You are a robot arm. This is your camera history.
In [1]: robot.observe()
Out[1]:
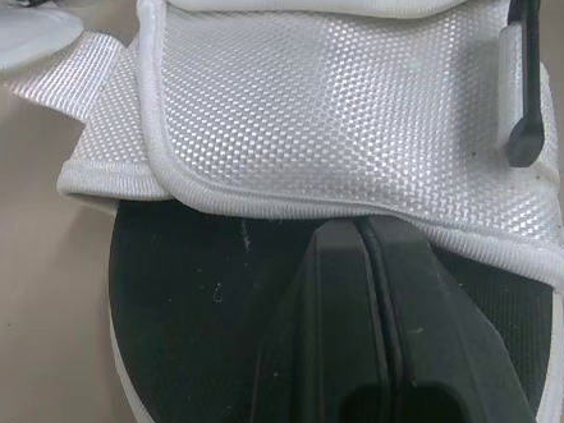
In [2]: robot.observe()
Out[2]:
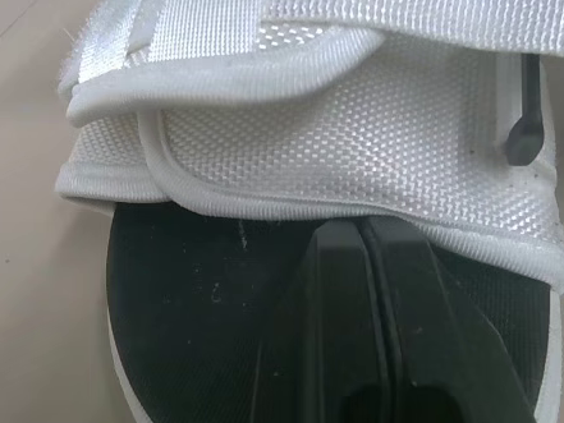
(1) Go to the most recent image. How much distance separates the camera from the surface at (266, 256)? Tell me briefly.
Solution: Maybe 9.9 centimetres.
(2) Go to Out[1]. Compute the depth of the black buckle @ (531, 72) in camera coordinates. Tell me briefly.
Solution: Roughly 9.2 centimetres from the viewpoint.
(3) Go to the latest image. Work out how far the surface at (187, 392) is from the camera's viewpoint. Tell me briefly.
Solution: It's 9.7 centimetres away.
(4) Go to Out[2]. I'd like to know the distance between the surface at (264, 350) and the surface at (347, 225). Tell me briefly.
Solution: 2.8 centimetres or so.
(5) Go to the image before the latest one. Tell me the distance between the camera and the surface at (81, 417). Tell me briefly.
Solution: 12.3 centimetres or so.
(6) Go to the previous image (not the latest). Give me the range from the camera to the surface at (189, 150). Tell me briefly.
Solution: That's 10.2 centimetres.
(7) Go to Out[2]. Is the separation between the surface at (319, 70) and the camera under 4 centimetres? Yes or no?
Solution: no
